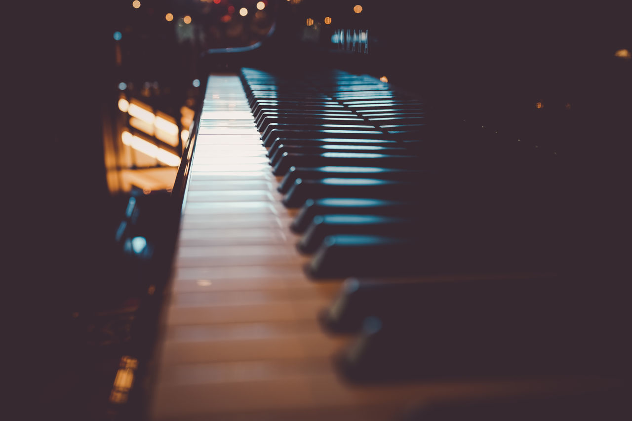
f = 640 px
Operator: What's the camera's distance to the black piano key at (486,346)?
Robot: around 0.212 m
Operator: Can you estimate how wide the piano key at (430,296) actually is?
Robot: around 0.013 m
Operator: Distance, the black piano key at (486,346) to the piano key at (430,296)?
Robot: around 0.025 m
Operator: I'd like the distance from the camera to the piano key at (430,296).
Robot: around 0.225 m
